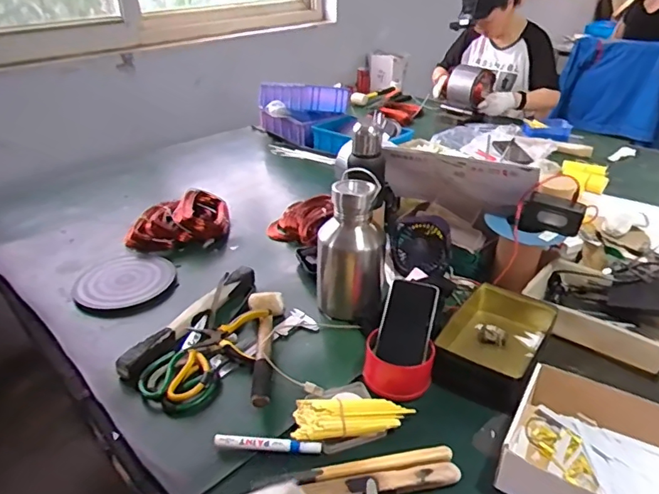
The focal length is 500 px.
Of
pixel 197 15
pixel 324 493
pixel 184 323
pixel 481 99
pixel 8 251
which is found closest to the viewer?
pixel 324 493

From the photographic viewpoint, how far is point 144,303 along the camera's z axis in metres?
0.996

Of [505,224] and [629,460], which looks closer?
[629,460]

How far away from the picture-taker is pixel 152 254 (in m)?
1.148

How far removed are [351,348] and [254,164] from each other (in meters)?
1.100

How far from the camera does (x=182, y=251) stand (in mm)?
1175

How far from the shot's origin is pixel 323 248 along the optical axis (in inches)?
36.03

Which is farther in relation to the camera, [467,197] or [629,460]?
[467,197]

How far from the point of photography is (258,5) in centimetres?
245.7

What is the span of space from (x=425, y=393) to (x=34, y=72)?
1.815 m

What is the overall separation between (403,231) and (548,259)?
0.956 feet

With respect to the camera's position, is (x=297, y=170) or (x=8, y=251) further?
(x=297, y=170)

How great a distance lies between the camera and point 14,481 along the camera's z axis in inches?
68.65

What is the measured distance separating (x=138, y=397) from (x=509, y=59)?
6.366 feet

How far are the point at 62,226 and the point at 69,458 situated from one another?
998 millimetres

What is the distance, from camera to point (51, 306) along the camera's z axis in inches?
39.13

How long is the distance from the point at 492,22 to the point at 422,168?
1.245m

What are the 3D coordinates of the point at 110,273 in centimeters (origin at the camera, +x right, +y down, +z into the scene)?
(-46.4, 5.6, 106.1)

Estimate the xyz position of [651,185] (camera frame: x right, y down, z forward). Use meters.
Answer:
(0.918, -0.174, 1.430)

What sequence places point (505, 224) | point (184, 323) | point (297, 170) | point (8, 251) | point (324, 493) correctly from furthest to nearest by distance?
1. point (297, 170)
2. point (8, 251)
3. point (505, 224)
4. point (184, 323)
5. point (324, 493)

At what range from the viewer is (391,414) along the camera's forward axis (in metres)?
0.718

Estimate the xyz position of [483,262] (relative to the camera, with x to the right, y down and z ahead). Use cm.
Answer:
(31.8, 3.2, 103.5)

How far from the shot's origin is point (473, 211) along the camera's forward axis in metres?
1.071
